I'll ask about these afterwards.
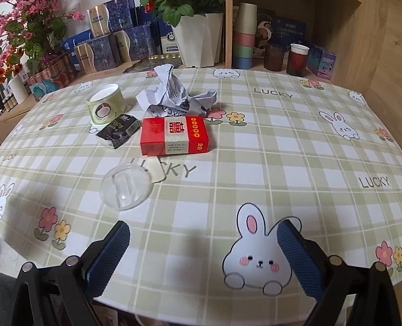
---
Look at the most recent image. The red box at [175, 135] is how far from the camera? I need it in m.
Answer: 0.235 metres
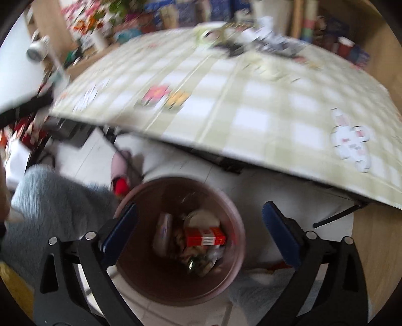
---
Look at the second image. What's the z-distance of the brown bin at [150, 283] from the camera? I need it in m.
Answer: 0.227 metres
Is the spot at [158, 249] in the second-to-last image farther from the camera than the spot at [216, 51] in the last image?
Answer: No
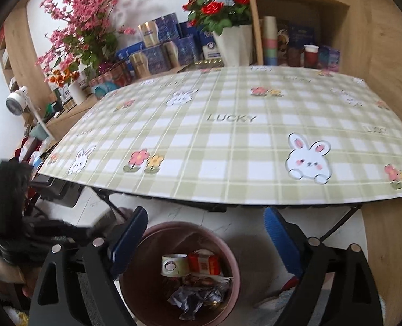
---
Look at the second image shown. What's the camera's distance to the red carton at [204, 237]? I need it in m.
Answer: 0.337 metres
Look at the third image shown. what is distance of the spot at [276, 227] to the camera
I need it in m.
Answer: 0.089 metres
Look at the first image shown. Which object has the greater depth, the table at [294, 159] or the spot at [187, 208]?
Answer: The table at [294, 159]
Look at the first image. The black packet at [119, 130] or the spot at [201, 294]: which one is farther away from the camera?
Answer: The black packet at [119, 130]
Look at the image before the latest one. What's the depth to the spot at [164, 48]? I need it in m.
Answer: 0.329 metres
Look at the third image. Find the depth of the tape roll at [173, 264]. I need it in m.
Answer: 0.368 metres
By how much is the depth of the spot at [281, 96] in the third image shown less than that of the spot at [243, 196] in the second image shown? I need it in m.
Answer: 0.277 metres
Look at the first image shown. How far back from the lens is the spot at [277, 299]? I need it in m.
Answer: 0.125 metres
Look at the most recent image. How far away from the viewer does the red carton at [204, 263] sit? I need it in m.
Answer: 0.376 metres
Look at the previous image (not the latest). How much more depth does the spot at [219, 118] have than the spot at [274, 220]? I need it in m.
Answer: 0.072 metres
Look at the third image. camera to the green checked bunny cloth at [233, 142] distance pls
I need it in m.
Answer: 0.257 metres
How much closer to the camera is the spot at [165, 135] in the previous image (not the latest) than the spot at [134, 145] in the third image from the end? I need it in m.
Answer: 0.113 metres
